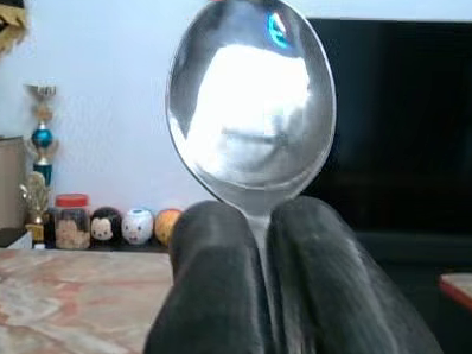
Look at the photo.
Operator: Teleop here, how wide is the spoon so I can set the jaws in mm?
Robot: 44
